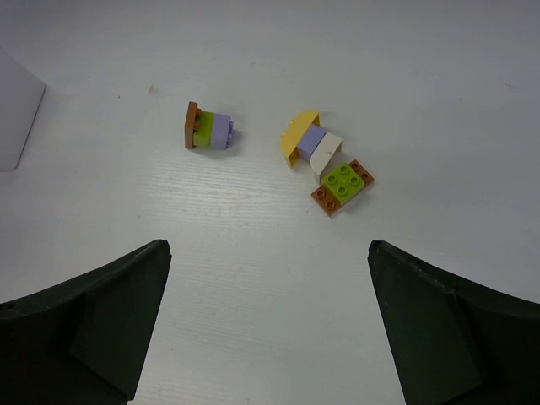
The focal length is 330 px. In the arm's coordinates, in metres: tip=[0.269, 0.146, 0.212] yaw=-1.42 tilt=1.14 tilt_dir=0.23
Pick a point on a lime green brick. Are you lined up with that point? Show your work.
Lime green brick: at (343, 183)
Where the gripper would land if lowered vertically: (305, 274)
Gap right in the image: about 0.045 m
Gap up in the image: about 0.089 m
Image right, in the arm's axes = (cos(yaw), sin(yaw)) = (cos(-1.42), sin(-1.42)) = (0.150, -0.989)
Image up, in the arm's axes = (-sin(yaw), cos(yaw)) = (0.989, 0.150)
Move = gap right * image right + gap up * image up = 0.045 * (0.150, -0.989) + 0.089 * (0.989, 0.150) = (0.095, -0.031) m
Goal = tip + move = (0.269, 0.146) + (0.095, -0.031) = (0.364, 0.115) m
Distance to move = sqrt(0.095^2 + (-0.031)^2) = 0.100 m
Lined up (within 0.02 m)? 0.100 >= 0.02, so no
